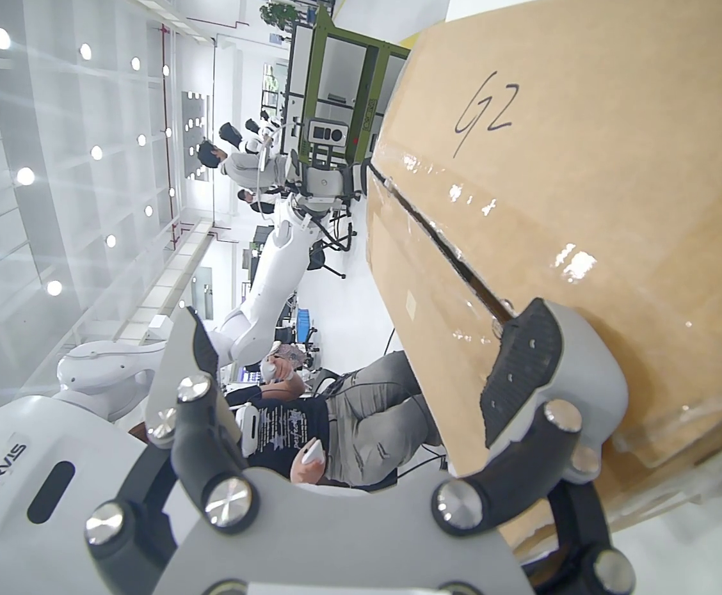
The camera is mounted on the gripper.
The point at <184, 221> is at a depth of 6096 millimetres.
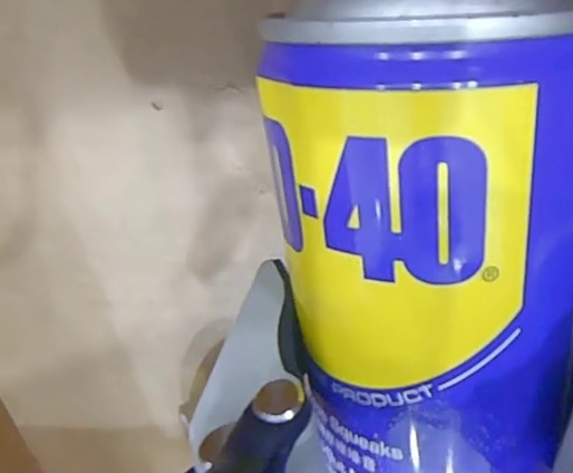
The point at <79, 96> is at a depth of 154 millimetres.
